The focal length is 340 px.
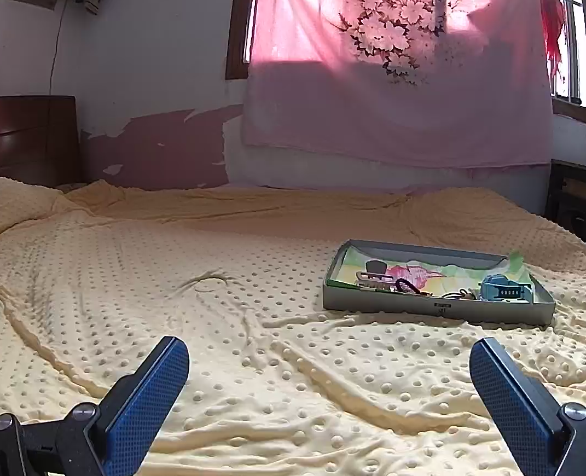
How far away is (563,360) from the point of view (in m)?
0.275

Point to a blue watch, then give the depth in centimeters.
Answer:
[506, 289], 41.5 centimeters

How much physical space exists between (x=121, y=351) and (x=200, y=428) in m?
0.142

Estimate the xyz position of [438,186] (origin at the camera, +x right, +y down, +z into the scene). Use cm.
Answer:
(59.8, -21.6, 129.4)

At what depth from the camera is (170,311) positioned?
0.442 metres

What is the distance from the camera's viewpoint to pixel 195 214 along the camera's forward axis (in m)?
1.174

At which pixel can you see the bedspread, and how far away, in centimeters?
(171, 301), 46.9 centimeters

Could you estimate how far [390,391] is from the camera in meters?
0.292

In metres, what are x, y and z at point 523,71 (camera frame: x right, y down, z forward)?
(0.964, -0.734, 1.066)

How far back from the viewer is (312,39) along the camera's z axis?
4.037ft

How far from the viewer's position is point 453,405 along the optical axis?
25.2cm

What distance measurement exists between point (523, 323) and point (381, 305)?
0.209m

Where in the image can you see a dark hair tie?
[407,283]

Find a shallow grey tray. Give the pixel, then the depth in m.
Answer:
(436, 305), 0.411 m

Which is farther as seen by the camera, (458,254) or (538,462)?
(458,254)

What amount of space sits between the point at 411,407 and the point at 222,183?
1.336 metres

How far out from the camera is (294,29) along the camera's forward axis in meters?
1.231

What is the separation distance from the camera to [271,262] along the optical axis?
0.611m

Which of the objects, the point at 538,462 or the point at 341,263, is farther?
the point at 341,263

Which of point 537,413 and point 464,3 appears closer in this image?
point 537,413

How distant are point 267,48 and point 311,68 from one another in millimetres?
213
